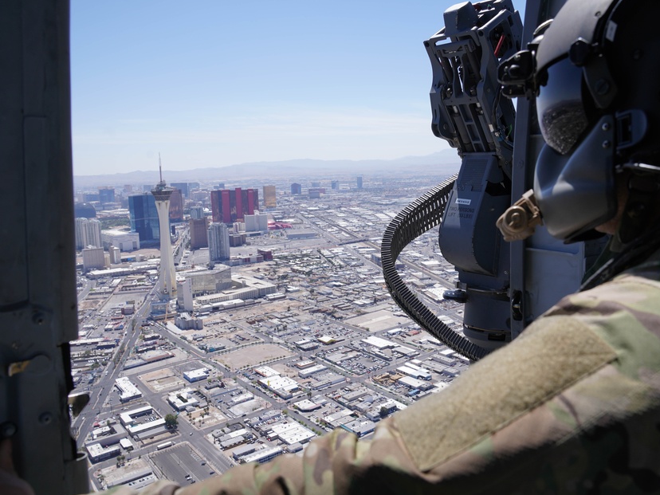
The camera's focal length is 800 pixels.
In this image, the depth of the brass colored fitting at pixel column 520, row 218 is roughly 839 mm.
